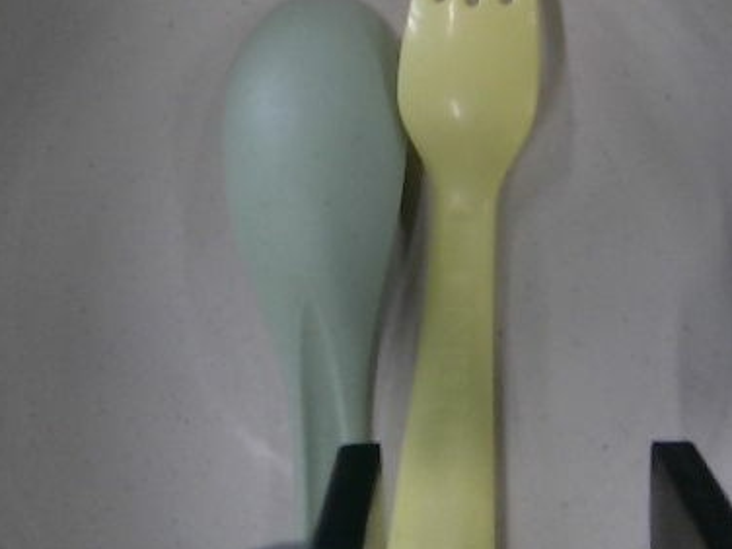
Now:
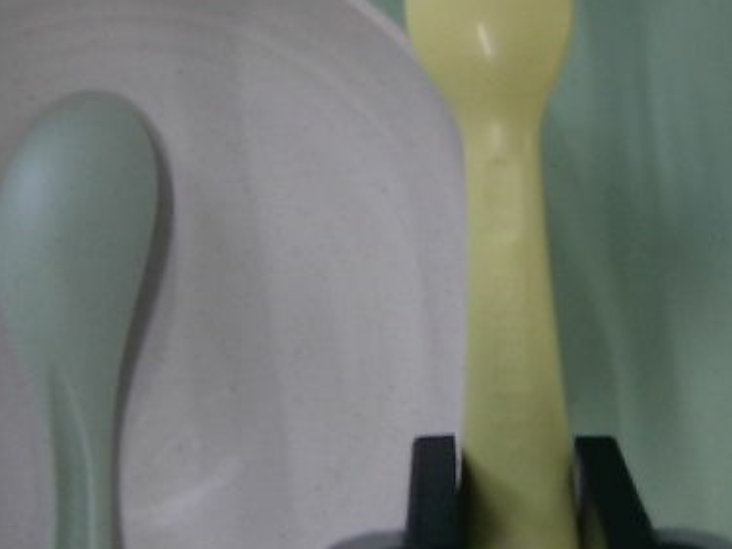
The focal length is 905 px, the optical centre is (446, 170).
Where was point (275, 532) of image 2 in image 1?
[526, 514]
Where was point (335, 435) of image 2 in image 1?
[599, 401]
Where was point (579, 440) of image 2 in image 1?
on the gripper
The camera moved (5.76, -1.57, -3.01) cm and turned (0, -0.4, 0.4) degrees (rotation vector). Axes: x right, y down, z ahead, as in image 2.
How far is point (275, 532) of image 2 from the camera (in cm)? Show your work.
Match in image 1: (526, 514)
Lens distortion: small
With the camera's turn undone = (526, 514) rotated by (0, 0.4, -0.4) degrees = (535, 514)
Disparity in x = 535 - 275 = 260 px
Pixels from centre = 535 - 446 = 89 px
Depth = (focal length · move right - pixels from centre · move ahead) / disparity = (905 · 5.76 - 89 · (-3.01)) / 260 = (5212.8 - (-267.89)) / 260 = 5480.69 / 260 = 21.1 cm
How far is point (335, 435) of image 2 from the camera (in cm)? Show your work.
Match in image 1: (599, 401)
Lens distortion: small
With the camera's turn undone = (599, 401) rotated by (0, 0.4, -0.4) degrees = (607, 400)
Disparity in x = 607 - 335 = 272 px
Pixels from centre = 607 - 446 = 161 px
Depth = (focal length · move right - pixels from centre · move ahead) / disparity = (905 · 5.76 - 161 · (-3.01)) / 272 = (5212.8 - (-484.61)) / 272 = 5697.41 / 272 = 20.9 cm
